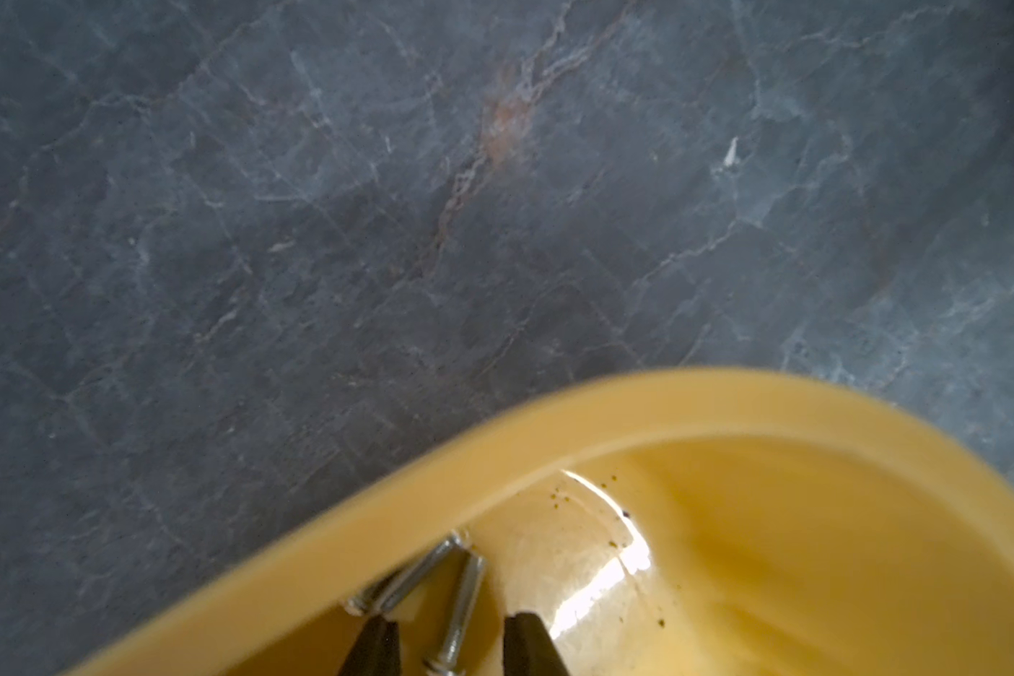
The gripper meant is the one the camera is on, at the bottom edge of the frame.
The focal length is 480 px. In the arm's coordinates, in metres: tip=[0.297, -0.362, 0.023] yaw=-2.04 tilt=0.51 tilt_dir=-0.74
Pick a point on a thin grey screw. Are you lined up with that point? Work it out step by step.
Thin grey screw: at (439, 664)
Spot straight below the gripper: (437, 632)
Offset right in the picture ≈ 0.000 m
Offset up in the picture ≈ -0.007 m
Picture right, in the arm's axes = (cos(yaw), sin(yaw)) = (cos(-2.04), sin(-2.04)) = (-0.452, -0.892)
Picture up, in the arm's axes = (-sin(yaw), cos(yaw)) = (0.892, -0.452)
Move = offset right · picture right + offset up · picture up = 0.000 · (-0.452, -0.892) + (-0.007) · (0.892, -0.452) = (-0.006, 0.003) m
New position = tip + move = (0.297, -0.362) + (-0.006, 0.003) = (0.291, -0.359) m
Distance to move = √((-0.006)² + 0.003²) = 0.007 m
Lined up (within 0.02 m)? 0.007 < 0.02, so yes
